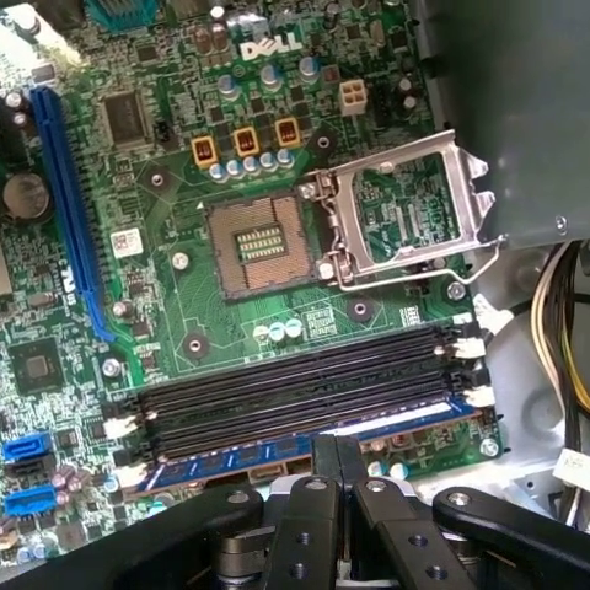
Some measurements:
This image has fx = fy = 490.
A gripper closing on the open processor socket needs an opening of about 40 millimetres.
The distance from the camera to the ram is 189 millimetres.
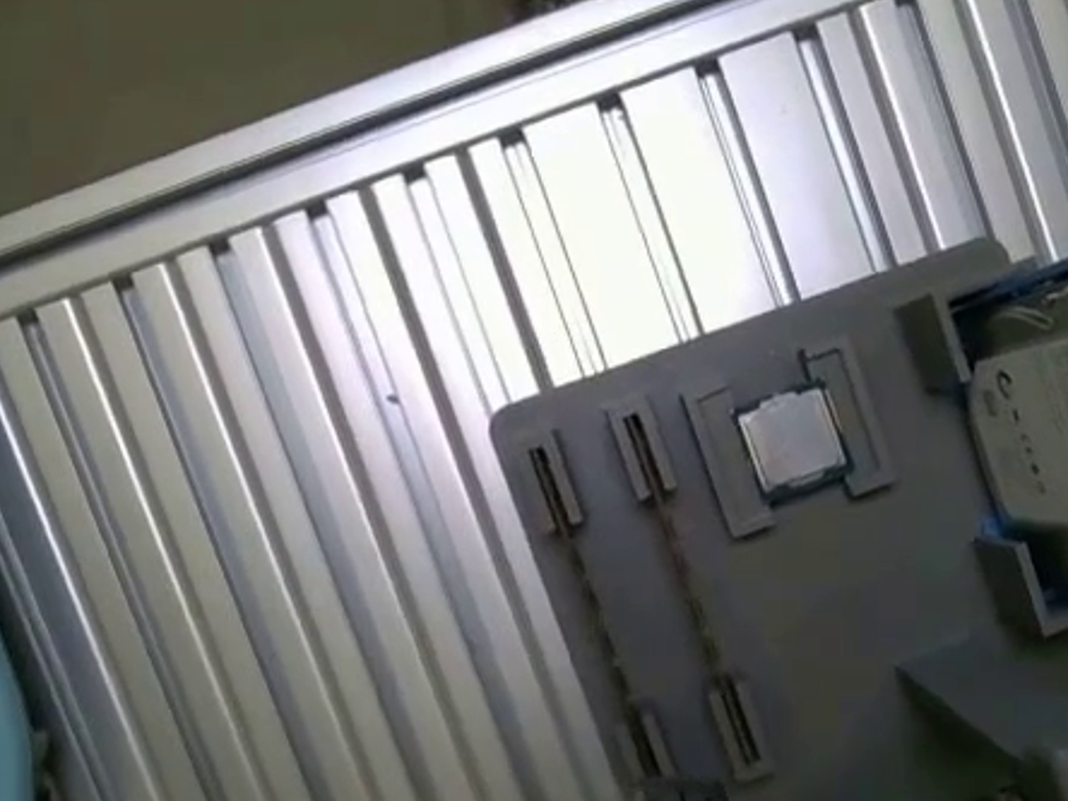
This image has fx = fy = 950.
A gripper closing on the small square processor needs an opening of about 33 millimetres.
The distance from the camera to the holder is 364 millimetres.
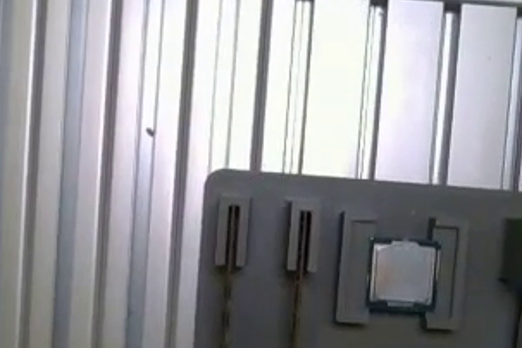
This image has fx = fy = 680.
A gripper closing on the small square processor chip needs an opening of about 34 millimetres.
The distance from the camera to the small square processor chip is 350 millimetres.
